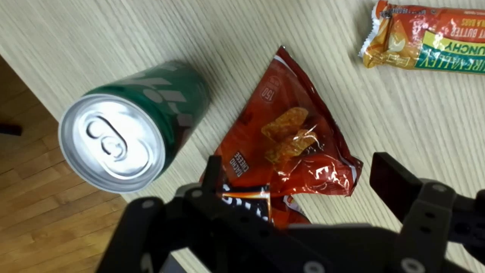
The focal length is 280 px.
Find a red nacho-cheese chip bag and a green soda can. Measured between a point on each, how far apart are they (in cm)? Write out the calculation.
Red nacho-cheese chip bag: pixel (283, 151), depth ≈ 17.9 cm
Green soda can: pixel (127, 126), depth ≈ 13.3 cm
Offset in the image plane ≈ 8.3 cm
Depth offset = 17.9 − 13.3 = 4.6 cm
Straight-line distance = √(offset in the image plane² + depth offset²) = √(8.3² + 4.6²) = 9.5 cm
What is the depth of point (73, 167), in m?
0.143
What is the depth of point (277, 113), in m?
0.192
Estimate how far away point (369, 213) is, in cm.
26.6
